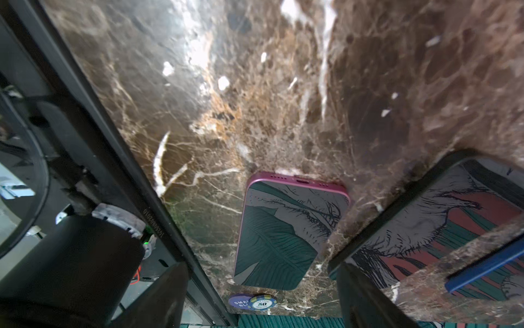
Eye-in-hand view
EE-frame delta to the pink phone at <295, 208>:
Right 2.5 cm, up 0.4 cm, forward 4.5 cm.
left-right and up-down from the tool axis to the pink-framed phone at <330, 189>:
Right 4.6 cm, up 2.2 cm.
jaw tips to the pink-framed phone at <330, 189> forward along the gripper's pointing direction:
4.0 cm.
